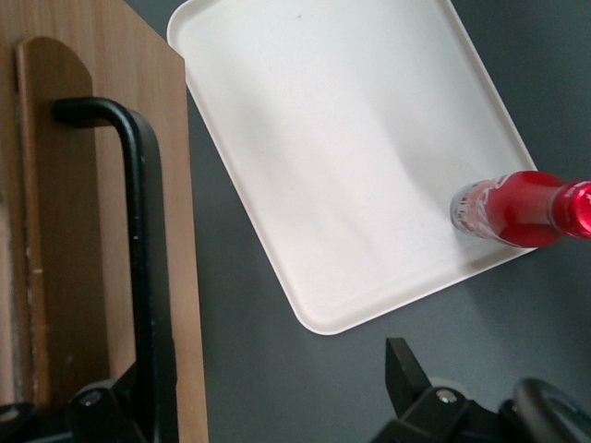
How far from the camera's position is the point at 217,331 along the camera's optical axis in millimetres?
399

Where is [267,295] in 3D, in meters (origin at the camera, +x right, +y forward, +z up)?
(-0.035, 0.388, -0.081)

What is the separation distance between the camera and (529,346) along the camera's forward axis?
35.0 centimetres

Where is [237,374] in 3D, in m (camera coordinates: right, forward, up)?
(-0.070, 0.398, -0.171)

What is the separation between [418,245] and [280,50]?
250mm

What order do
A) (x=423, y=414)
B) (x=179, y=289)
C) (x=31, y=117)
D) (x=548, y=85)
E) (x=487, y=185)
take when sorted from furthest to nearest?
(x=548, y=85) > (x=487, y=185) > (x=179, y=289) > (x=31, y=117) > (x=423, y=414)

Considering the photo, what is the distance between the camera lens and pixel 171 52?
206mm

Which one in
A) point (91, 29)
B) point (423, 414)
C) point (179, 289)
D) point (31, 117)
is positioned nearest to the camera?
point (423, 414)

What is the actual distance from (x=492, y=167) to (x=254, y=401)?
1.161 feet

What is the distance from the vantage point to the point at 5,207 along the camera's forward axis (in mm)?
103

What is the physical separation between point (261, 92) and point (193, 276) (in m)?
0.242

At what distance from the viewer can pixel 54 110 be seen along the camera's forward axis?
4.67 inches

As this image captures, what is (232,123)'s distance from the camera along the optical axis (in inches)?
15.10

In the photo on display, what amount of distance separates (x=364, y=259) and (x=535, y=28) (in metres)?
0.277

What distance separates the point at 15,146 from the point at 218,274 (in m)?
0.301

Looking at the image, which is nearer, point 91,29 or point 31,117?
point 31,117

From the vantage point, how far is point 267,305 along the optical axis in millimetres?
389

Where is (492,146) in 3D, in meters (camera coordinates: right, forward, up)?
(0.189, 0.346, 0.074)

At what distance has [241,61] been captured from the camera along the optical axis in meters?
0.379

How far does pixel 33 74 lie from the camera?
112mm

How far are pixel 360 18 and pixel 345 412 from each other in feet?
1.355

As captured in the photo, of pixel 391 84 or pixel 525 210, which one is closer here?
pixel 525 210

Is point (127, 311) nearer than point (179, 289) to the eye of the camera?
Yes
